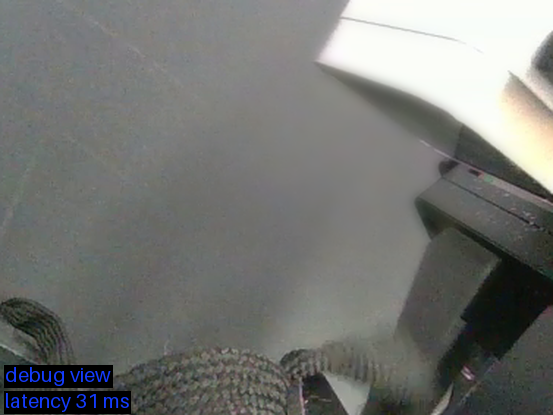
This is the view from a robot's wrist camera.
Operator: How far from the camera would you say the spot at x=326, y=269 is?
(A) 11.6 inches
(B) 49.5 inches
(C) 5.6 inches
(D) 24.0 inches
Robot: A
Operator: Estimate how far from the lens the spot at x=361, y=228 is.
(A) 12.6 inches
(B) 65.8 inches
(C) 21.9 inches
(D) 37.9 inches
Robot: A
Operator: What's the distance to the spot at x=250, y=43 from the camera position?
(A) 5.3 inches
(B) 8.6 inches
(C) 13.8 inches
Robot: C
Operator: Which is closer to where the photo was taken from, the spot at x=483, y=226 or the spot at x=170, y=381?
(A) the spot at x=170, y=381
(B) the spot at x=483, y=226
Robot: A
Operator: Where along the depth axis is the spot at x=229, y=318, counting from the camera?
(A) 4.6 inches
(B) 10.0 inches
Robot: B
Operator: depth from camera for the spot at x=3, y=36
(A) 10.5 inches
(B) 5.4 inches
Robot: A
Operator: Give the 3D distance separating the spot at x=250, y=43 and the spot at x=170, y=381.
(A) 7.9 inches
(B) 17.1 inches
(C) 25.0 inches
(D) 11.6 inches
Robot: D
